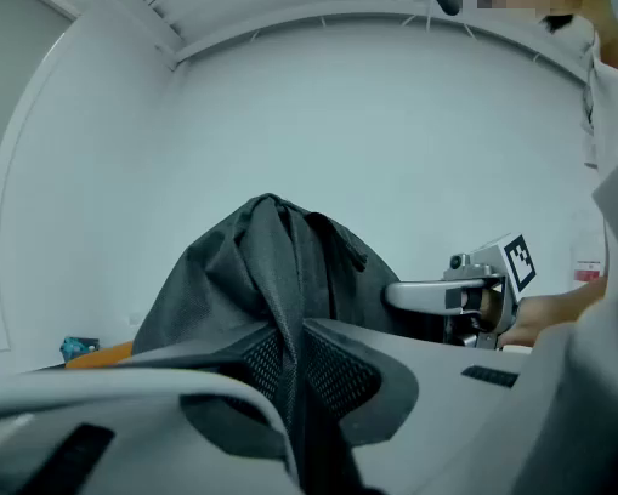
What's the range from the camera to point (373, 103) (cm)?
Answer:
86 cm
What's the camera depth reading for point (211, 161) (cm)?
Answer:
95 cm
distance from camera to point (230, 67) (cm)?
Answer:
96 cm
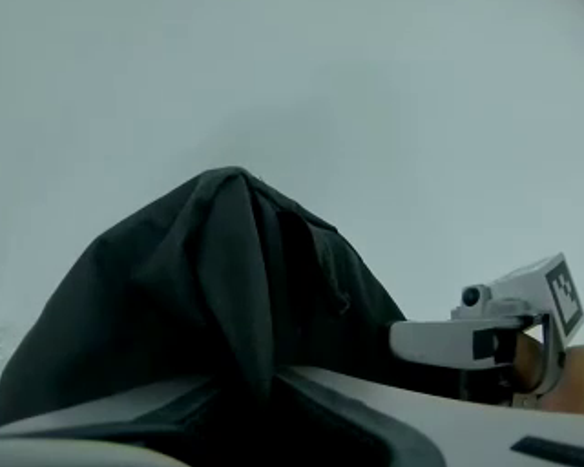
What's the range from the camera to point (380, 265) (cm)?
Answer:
62 cm
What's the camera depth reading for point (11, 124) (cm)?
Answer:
47 cm
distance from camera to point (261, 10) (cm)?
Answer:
62 cm
